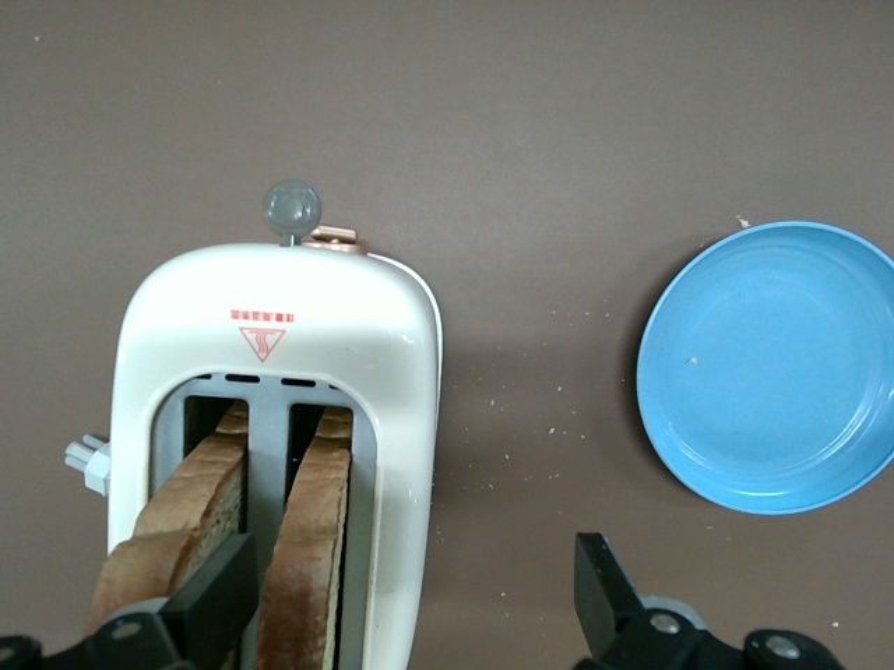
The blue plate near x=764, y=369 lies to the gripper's right.
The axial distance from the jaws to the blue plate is 21.4 cm.
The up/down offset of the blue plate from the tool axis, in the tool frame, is 2.4 cm up.
